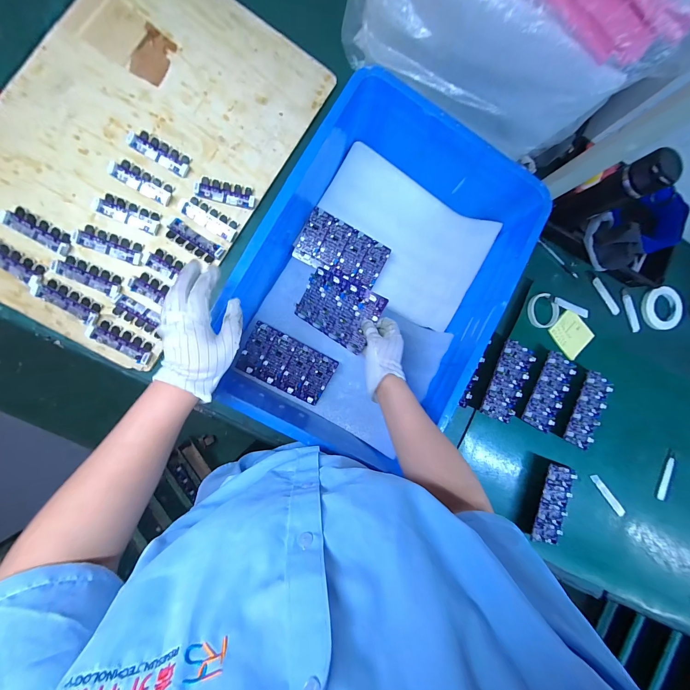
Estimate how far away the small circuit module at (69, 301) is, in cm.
56.8
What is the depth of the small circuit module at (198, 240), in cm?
61.7
